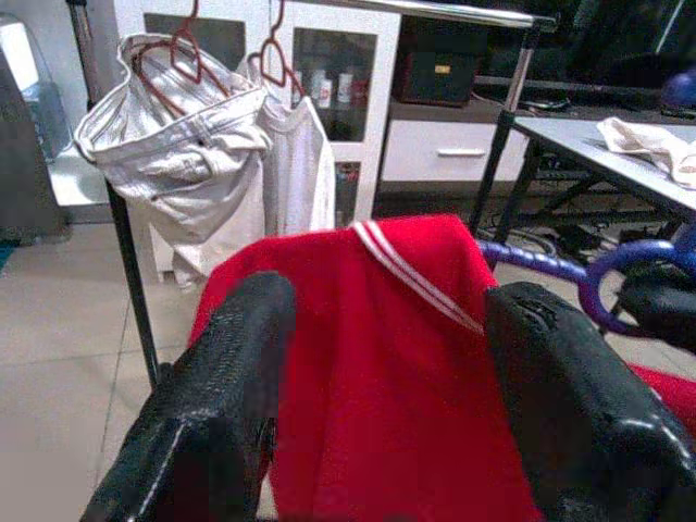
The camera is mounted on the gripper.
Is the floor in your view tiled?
Yes, it is.

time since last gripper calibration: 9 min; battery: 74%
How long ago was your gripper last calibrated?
9 minutes ago

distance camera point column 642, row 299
16 centimeters

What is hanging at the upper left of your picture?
It is a pair of white or light-coloured garments on hangers.

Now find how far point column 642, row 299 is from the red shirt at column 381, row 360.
11 centimeters

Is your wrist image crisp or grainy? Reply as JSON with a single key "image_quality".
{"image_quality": "grainy"}

